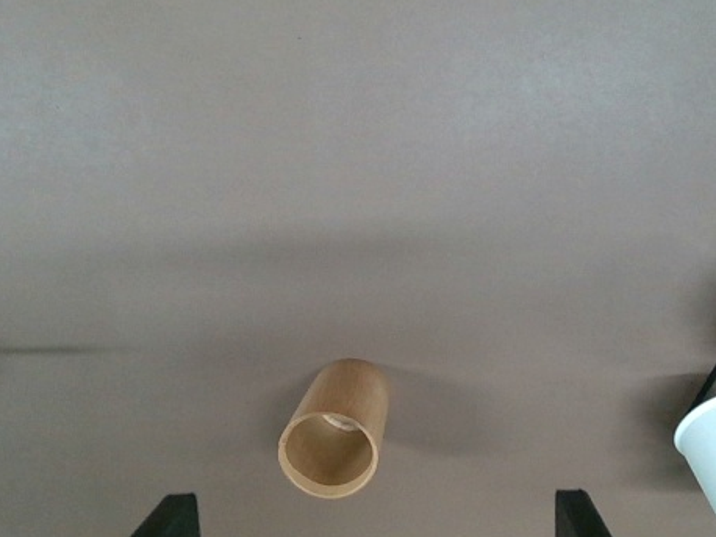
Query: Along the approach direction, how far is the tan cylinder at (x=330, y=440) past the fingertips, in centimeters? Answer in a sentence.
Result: For the fingertips to be even with the tan cylinder at (x=330, y=440), the arm must advance 39.8 centimetres.
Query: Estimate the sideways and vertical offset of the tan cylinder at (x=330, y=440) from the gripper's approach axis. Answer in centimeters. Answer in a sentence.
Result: The in-plane displacement from the gripper axis to the tan cylinder at (x=330, y=440) amounts to 7.0 centimetres left and 14.2 centimetres down.
